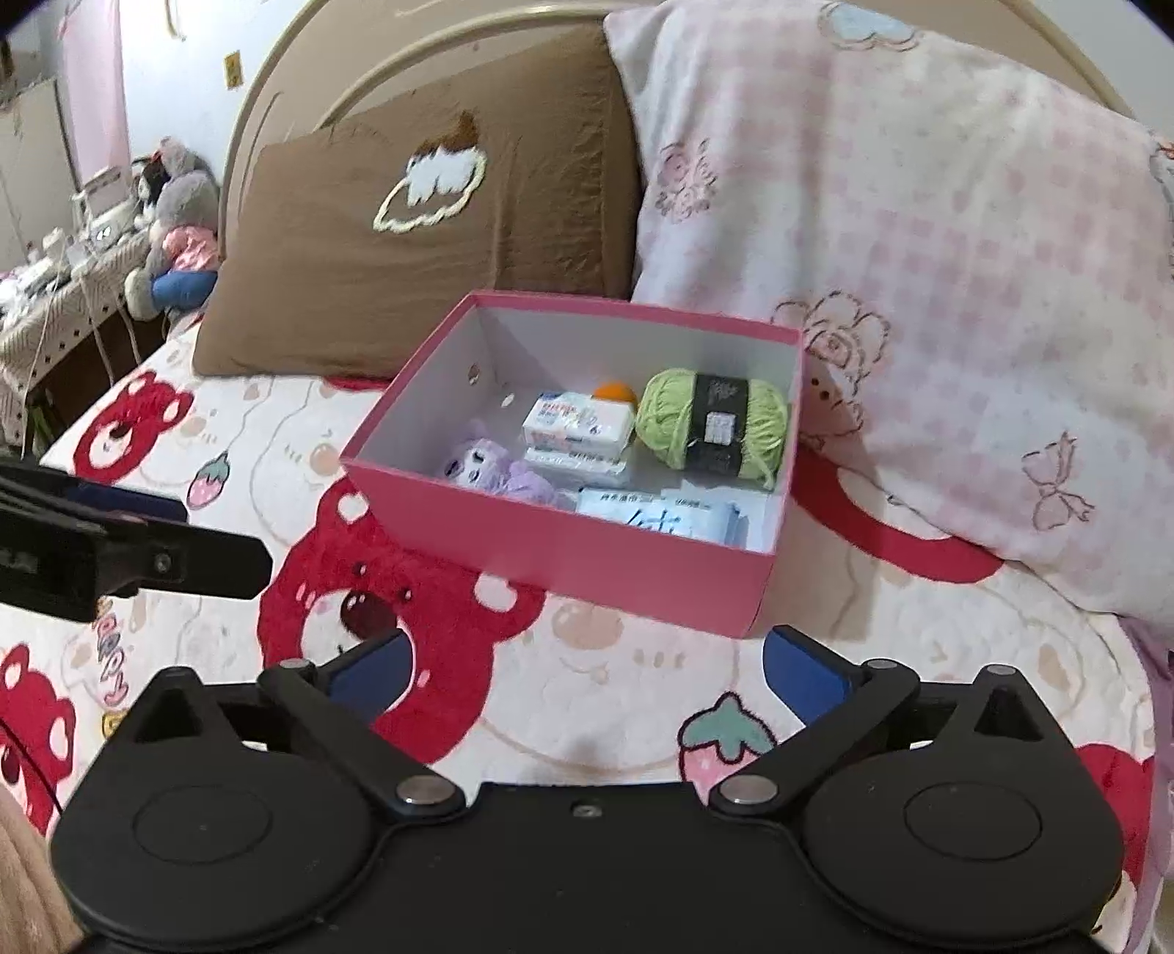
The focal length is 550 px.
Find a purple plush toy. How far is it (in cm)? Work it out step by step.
Pixel: (478, 465)
Endpoints: (450, 455), (548, 482)
Span in the image = √((548 - 450)² + (482 - 455)²) = 102 px
Actual span ≈ 8.0 cm
Depth = focal length × actual span / span in the image = 550 × 8.0 / 102 = 43.1 cm
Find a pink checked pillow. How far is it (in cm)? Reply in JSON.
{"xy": [960, 230], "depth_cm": 27.4}
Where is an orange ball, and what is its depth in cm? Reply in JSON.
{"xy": [617, 392], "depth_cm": 44.7}
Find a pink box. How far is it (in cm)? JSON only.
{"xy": [503, 349], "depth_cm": 48.2}
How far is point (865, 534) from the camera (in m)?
0.373
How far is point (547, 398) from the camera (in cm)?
42.2
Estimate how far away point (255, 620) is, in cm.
38.4
